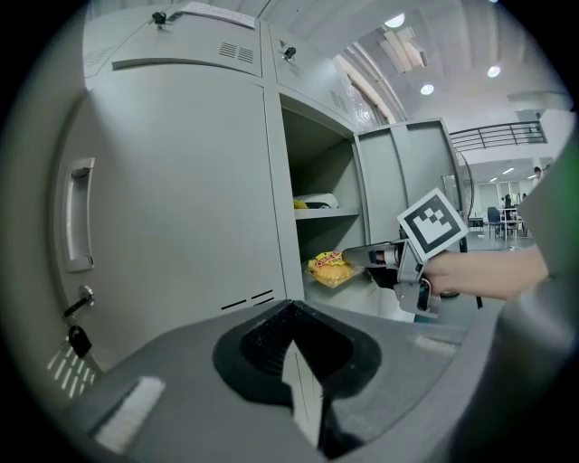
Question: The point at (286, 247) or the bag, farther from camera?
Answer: the bag

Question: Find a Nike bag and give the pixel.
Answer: Nike bag not visible

